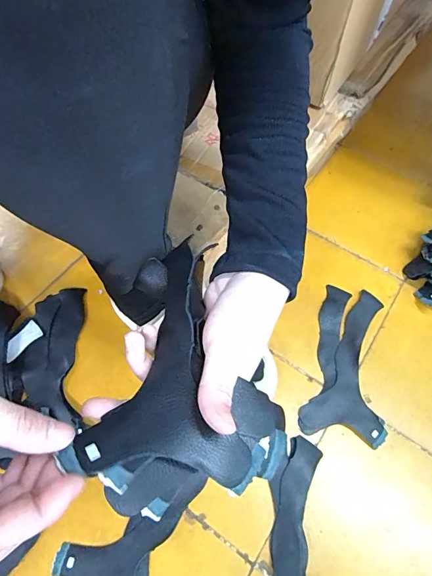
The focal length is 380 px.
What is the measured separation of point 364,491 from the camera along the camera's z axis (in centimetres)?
41.5

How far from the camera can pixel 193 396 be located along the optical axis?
0.218 metres

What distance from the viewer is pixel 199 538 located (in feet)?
1.270

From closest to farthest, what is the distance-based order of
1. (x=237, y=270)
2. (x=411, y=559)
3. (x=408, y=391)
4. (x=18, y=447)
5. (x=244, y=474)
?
1. (x=18, y=447)
2. (x=244, y=474)
3. (x=237, y=270)
4. (x=411, y=559)
5. (x=408, y=391)

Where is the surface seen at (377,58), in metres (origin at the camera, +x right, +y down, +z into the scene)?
(0.246, -0.351, 0.581)

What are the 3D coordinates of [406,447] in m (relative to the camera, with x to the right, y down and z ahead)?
(0.217, 0.182, 0.434)

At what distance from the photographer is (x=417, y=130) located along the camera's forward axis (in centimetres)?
68.1

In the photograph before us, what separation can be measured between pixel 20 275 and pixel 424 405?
0.547 m

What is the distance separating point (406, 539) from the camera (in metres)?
0.392

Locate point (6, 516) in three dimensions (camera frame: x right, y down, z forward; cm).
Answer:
(-8.7, 9.5, 15.8)

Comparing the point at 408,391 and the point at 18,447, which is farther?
the point at 408,391

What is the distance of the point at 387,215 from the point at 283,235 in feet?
1.292

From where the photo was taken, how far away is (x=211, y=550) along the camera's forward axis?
0.383m

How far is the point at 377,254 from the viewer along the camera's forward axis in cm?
55.7

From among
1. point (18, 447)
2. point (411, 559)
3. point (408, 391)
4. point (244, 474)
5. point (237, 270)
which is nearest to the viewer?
point (18, 447)

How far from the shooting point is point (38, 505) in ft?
0.543

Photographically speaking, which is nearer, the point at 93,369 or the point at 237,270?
the point at 237,270

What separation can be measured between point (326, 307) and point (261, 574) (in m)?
0.312

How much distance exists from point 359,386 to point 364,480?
0.104 metres

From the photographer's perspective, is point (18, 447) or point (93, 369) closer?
point (18, 447)

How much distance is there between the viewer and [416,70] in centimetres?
77.2

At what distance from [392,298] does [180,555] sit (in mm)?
402

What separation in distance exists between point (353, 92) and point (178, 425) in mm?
550
